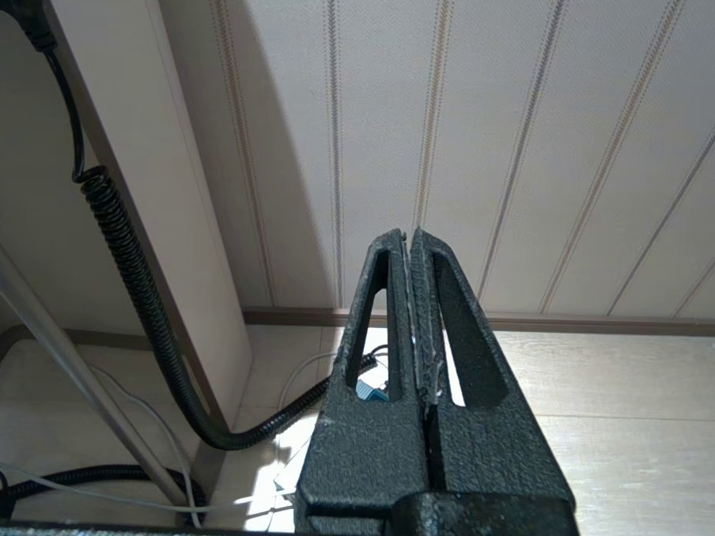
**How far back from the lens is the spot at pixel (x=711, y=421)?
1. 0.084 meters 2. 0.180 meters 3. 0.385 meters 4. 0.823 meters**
4.

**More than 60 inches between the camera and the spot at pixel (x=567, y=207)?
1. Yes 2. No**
2.

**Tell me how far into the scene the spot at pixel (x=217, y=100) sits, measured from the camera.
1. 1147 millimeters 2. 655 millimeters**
2.

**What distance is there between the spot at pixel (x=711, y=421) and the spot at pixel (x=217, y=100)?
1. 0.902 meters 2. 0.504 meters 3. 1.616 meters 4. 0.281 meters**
1.

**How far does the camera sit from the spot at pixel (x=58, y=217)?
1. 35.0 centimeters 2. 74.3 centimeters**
2.

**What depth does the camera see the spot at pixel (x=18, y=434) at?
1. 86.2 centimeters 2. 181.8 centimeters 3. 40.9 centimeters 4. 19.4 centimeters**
1.

